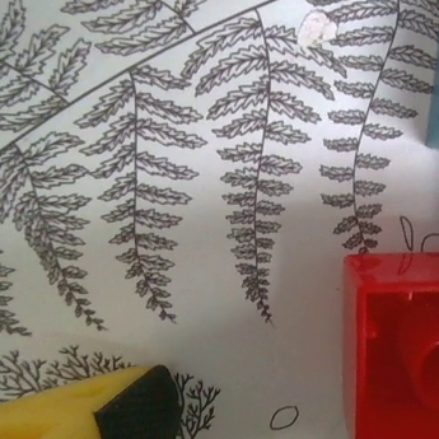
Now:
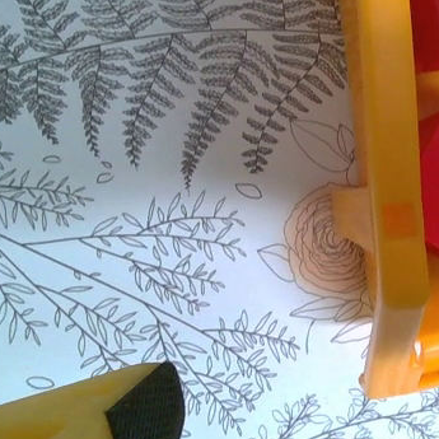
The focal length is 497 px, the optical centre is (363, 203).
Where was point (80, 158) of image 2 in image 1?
out of view
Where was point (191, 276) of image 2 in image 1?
out of view
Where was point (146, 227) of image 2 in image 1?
out of view
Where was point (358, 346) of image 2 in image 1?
out of view
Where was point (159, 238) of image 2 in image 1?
out of view
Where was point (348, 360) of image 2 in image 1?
out of view
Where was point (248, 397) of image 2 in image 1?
out of view
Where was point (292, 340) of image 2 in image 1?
out of view
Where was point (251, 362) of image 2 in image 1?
out of view
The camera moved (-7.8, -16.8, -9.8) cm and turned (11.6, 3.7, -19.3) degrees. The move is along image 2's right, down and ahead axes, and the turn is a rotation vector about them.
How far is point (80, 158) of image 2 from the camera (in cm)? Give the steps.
Match in image 1: out of view, so can't triangulate
Depth by eye ≈ 16.0 cm
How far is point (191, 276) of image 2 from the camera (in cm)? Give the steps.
Match in image 1: out of view, so can't triangulate
Depth by eye ≈ 16.7 cm
